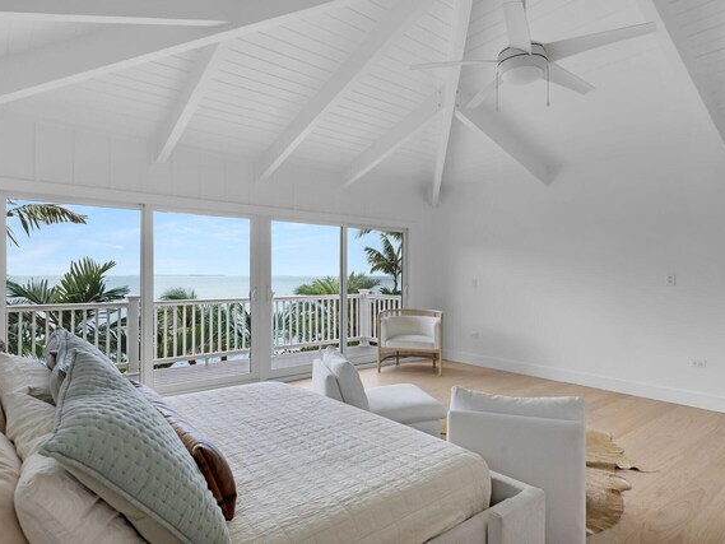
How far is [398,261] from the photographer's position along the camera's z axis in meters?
6.39

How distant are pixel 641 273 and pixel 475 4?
3135 millimetres

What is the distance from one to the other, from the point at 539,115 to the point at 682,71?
1387mm

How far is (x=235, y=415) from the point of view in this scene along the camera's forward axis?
2064 millimetres

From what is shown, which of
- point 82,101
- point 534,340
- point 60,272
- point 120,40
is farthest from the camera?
point 534,340

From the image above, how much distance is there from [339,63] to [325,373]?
2641 millimetres

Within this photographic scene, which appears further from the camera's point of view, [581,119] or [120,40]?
[581,119]

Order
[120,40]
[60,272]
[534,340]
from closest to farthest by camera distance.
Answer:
[120,40], [60,272], [534,340]

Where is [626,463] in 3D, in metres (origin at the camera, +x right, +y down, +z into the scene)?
(1.76, 1.28, 2.86)

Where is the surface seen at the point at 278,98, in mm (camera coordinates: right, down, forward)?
(-776, -1600, 3936)

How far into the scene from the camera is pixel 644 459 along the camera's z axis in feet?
9.70

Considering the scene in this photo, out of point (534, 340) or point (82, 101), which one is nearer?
point (82, 101)

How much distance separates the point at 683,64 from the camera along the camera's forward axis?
123 inches

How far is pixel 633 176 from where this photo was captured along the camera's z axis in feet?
14.8

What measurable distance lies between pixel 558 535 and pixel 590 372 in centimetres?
353

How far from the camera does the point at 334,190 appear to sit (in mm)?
5397

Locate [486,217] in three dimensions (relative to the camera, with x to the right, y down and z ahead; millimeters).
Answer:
(1699, -753, 5871)

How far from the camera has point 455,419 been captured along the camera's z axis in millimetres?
1919

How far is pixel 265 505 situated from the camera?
1288mm

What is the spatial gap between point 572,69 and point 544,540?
369 cm

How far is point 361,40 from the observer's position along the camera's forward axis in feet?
11.4

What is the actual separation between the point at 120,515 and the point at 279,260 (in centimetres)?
413
